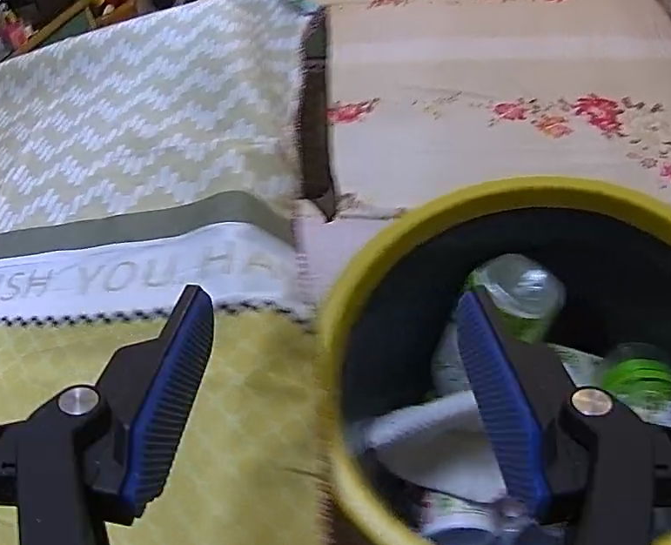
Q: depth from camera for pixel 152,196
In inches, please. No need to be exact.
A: 11in
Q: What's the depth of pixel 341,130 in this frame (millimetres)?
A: 1171mm
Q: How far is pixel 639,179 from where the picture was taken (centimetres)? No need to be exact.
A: 90cm
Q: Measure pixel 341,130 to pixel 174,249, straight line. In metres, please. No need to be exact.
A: 0.97m
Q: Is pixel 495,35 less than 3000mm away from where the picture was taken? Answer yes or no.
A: Yes
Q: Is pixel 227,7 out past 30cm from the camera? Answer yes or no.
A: Yes
